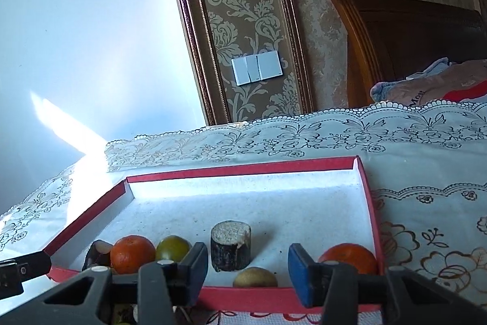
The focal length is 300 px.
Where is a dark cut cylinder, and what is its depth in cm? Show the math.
Location: (230, 236)
Edges: (230, 220), (230, 271)
Apparent size = 271 - 220 = 51 px
Real size: about 4.2 cm
Distance from the camera = focal length * real size / apparent size = 300 * 4.2 / 51 = 24.7 cm
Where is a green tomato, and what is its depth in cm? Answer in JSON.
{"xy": [171, 248], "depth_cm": 24.4}
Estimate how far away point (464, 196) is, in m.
0.254
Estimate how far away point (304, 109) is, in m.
1.086
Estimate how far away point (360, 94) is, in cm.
114.1
